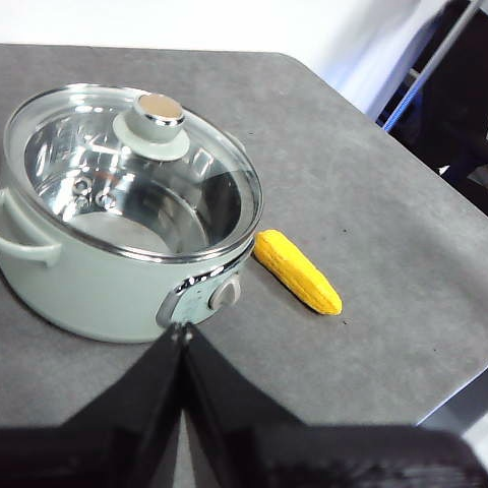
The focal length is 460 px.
If this photo were turned upside down, would the yellow corn cob show up to the right or left of the lid? Left.
If this photo were cut into a left photo and a right photo, which one, left or right, would the lid mostly fit into? Left.
Scanning the camera image from right to left, does the yellow corn cob show up later than the gripper? No.
